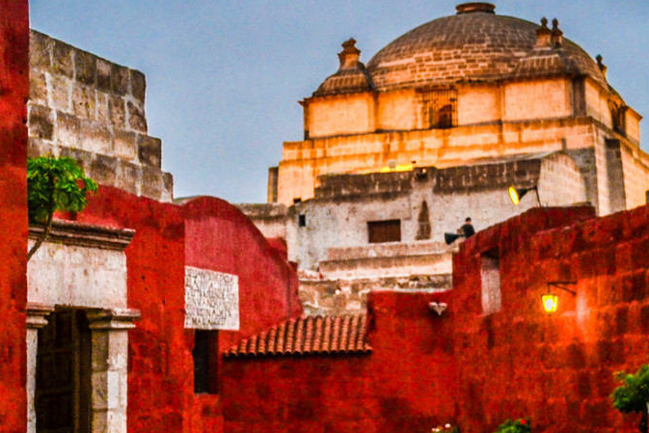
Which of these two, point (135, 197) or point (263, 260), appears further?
point (263, 260)

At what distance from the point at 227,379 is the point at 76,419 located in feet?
25.0

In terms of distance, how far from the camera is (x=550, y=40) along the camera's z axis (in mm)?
44798

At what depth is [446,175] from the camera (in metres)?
34.0

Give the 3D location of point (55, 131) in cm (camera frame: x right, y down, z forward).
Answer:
(-243, -77, 1222)

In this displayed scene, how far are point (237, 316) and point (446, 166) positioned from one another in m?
20.0

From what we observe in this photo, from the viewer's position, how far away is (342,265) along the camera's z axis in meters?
30.7

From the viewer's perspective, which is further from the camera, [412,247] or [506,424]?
[412,247]

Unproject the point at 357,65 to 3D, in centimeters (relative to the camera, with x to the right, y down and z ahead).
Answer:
(118, -535, 4698)

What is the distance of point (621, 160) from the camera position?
134ft

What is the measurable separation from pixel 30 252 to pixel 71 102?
3.13 meters

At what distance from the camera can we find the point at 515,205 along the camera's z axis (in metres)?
32.6

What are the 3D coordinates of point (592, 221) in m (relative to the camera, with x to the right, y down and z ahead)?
(3.25, 0.06, 15.89)

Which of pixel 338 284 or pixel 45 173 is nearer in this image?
pixel 45 173

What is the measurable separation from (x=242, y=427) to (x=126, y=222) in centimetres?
766

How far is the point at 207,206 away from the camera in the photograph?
17.3m

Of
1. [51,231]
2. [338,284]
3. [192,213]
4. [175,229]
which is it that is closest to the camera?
[51,231]

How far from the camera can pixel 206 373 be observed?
17.6m

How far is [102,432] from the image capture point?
41.2 feet

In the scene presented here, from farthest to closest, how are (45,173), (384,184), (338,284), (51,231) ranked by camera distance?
(384,184) → (338,284) → (51,231) → (45,173)

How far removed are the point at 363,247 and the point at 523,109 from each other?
13.3 metres

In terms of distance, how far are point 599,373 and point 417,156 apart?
28070 mm

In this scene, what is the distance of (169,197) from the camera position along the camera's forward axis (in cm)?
1427
